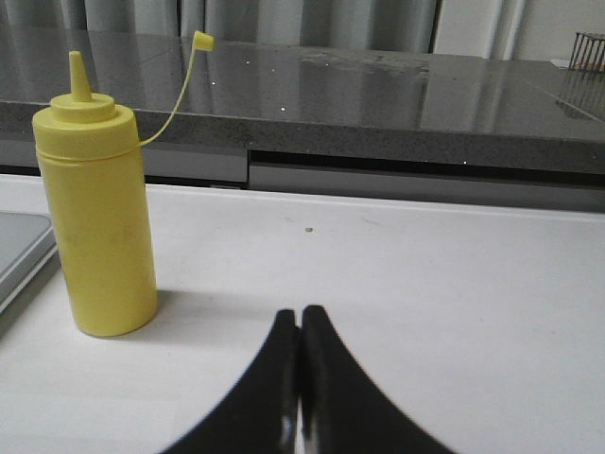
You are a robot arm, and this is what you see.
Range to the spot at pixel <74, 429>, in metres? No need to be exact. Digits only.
0.28

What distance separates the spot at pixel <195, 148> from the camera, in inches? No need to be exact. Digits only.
23

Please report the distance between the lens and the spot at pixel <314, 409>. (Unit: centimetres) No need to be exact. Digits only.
8

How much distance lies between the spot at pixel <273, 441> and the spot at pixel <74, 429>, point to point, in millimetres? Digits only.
272

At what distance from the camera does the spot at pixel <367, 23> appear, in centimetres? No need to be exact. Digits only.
108

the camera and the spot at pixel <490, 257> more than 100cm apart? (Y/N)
N

